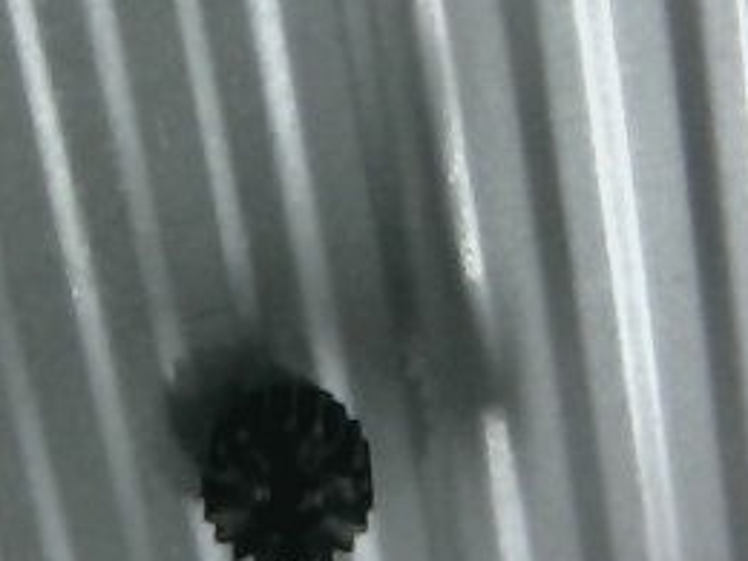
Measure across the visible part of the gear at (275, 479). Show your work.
Physical size ≈ 2.1 cm
Edges: (201, 486), (370, 471)
Size in the image = √((370 − 201)² + (486 − 471)²) = 170 px
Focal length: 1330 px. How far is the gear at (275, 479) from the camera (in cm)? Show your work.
Depth = focal length × physical size / size in the image = 1330 × 2.1 / 170 = 16.4 cm
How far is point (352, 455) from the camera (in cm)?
16.8
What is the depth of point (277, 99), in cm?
16.5
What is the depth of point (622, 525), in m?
0.179
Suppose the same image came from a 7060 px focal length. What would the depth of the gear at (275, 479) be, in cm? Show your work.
Depth = focal length × physical size / size in the image = 7060 × 2.1 / 170 = 87.2 cm
